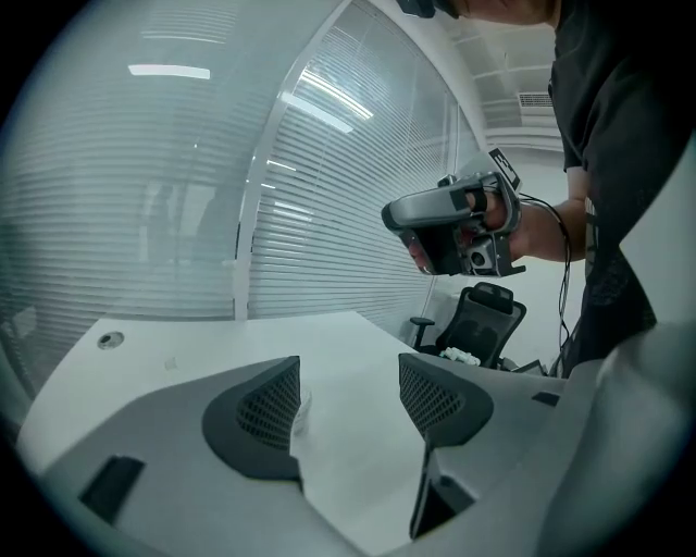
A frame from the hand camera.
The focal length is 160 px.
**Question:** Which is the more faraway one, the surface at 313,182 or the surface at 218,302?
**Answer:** Between the surface at 313,182 and the surface at 218,302, the greater distance from the camera belongs to the surface at 313,182.

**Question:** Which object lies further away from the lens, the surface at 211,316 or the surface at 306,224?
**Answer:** Comparing the surface at 211,316 with the surface at 306,224, the object at greater depth is the surface at 306,224.

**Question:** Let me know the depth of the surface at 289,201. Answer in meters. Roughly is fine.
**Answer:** The distance between the lens and the surface at 289,201 is 0.41 m.

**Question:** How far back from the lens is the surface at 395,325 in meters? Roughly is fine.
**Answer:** The camera depth at the surface at 395,325 is 0.90 m.

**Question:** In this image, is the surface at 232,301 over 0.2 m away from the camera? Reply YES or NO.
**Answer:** YES.

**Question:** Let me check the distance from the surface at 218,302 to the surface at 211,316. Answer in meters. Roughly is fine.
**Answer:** The 3D distance between the surface at 218,302 and the surface at 211,316 comes to 0.04 m.

